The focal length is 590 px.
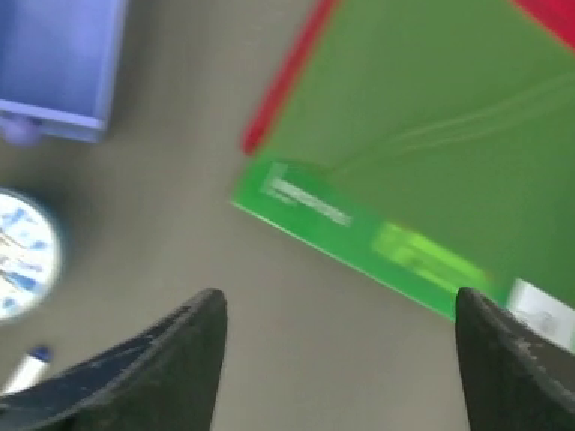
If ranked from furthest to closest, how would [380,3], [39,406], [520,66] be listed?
[520,66] → [380,3] → [39,406]

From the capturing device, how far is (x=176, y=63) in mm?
375

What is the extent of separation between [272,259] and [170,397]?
0.947 feet

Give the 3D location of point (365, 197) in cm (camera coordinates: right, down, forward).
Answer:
(5.4, -1.2, 40.0)

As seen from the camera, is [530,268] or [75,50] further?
[530,268]

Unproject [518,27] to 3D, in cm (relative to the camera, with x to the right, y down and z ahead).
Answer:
(17.7, -14.4, 43.4)

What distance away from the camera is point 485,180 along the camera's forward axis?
427mm

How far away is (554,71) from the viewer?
0.444 metres

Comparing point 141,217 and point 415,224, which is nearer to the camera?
point 141,217

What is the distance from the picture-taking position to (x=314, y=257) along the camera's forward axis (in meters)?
0.402

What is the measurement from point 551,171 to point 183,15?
29.4 centimetres

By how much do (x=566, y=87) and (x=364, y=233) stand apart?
0.691 feet

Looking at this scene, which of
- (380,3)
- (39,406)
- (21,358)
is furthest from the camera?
(380,3)

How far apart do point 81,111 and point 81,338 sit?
0.437 feet

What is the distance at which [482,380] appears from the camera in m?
0.116

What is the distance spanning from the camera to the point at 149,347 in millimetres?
104

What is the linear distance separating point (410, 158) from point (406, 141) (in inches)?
0.47

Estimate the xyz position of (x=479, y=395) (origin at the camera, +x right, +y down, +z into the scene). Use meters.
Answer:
(0.040, 0.038, 0.118)

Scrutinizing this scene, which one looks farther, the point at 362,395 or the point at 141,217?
the point at 362,395

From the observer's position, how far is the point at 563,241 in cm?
44.8

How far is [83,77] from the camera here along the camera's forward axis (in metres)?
0.357

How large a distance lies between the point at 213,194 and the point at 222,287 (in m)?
0.060

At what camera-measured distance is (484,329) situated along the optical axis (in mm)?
116
